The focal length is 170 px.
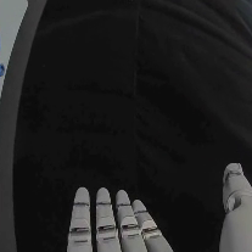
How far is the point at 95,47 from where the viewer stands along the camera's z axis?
743 mm

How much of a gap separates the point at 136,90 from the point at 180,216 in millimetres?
473

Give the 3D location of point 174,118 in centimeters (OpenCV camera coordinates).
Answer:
(21.7, -3.0, 72.9)

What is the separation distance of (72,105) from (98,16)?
388 millimetres

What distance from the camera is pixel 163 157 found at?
2.211ft

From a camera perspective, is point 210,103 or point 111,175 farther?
point 210,103

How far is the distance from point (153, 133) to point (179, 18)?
60.9cm

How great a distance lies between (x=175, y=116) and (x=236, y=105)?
17.36 inches

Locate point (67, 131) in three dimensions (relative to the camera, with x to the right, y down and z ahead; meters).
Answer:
(-0.223, 0.008, 0.634)

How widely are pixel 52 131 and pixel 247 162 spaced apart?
988 mm

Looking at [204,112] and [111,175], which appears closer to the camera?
[111,175]

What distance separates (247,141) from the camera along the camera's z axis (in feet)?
2.60

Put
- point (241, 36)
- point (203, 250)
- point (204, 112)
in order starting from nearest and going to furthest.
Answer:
point (203, 250)
point (204, 112)
point (241, 36)

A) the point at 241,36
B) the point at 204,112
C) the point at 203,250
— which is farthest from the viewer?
the point at 241,36

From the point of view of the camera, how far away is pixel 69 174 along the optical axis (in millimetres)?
596

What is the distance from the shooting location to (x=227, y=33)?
98.7cm

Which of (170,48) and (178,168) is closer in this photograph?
(178,168)

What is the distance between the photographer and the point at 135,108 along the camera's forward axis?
0.70 m

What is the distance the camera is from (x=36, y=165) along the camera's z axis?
0.59m

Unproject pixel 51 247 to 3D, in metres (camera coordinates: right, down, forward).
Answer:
(-0.294, 0.323, 0.519)

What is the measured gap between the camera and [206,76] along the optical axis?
0.83 meters

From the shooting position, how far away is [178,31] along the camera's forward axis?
0.87m

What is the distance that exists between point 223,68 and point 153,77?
48.0 centimetres
